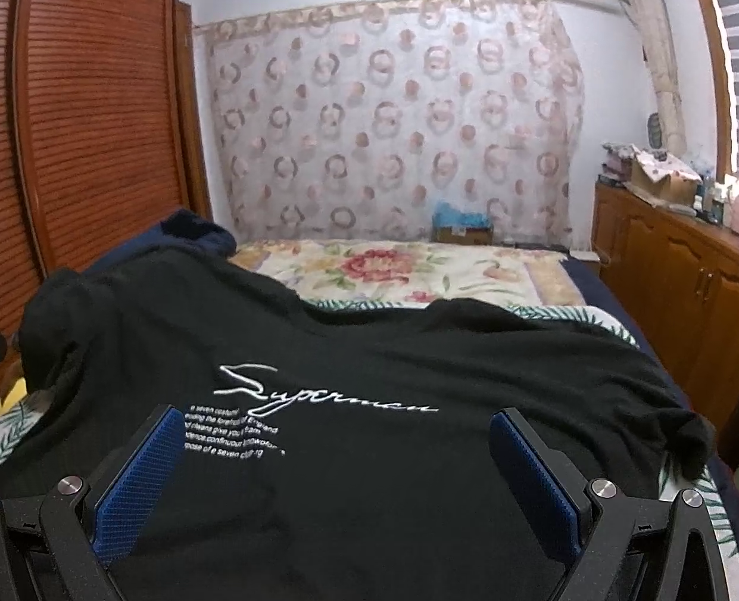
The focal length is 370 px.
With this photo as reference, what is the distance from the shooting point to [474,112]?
5.911 feet

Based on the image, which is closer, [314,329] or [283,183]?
[314,329]

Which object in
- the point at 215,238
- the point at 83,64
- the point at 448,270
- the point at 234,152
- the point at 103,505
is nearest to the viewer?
the point at 103,505

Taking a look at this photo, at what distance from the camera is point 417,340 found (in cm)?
36.4

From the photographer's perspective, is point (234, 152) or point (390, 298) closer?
point (390, 298)

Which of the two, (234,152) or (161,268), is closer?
(161,268)

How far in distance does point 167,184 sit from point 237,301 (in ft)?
3.327

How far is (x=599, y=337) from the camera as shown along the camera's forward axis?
33.1 centimetres

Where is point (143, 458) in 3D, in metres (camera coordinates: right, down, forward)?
(-0.060, 0.043, 0.079)

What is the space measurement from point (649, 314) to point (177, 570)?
1.859 m

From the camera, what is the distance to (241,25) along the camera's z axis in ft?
5.561

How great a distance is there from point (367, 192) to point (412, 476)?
2007mm

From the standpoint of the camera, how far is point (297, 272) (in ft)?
4.186

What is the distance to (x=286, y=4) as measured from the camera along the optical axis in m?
1.630

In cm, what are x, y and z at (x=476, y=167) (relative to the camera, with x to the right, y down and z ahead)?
(61.8, -75.1, 193.2)

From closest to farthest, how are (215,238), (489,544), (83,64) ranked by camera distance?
1. (489,544)
2. (215,238)
3. (83,64)

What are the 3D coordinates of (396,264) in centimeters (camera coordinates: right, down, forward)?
(9.7, -13.0, 131.7)

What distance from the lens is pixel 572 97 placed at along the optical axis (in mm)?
1638

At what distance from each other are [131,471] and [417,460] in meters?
0.198

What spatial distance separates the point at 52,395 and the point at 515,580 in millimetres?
412

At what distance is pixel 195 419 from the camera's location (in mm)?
270

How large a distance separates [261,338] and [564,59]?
7.284ft

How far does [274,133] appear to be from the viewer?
6.537 feet
